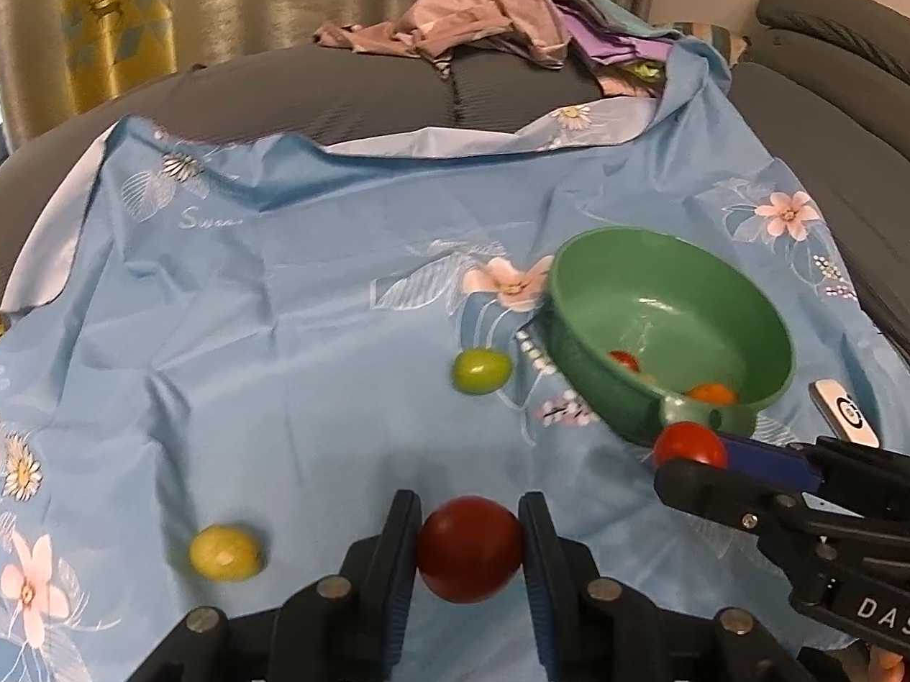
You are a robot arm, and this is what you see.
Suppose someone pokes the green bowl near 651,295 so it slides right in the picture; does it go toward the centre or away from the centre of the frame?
Away from the centre.
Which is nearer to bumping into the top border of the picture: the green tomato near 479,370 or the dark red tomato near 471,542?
The green tomato.
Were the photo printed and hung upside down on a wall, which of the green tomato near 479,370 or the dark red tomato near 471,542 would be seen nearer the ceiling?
The dark red tomato.
